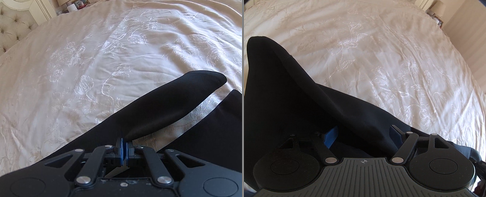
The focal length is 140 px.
1. Which lies at a shorter distance from the camera: point x=114, y=120 or the bedspread @ x=83, y=59?
point x=114, y=120
2. is the pants @ x=167, y=105 closer than 0.4m to the camera
yep
3. Point x=92, y=174 and point x=98, y=51: which of them is farther from the lens?
point x=98, y=51
4. Compared with point x=231, y=63, is point x=18, y=92 closer to the camera?
nope
5. Please determine whether point x=113, y=37 is closer to the camera than point x=46, y=57.
yep
6. How far is it from the bedspread @ x=83, y=59 over to the pants @ x=167, y=105? (Unit: m)
0.292
7. Tell me how far it is between point x=92, y=174 and point x=231, y=63. (Unit: m)
0.276
8. Straight-line distance, point x=98, y=51 to point x=46, y=57? (Unit: m)
0.271
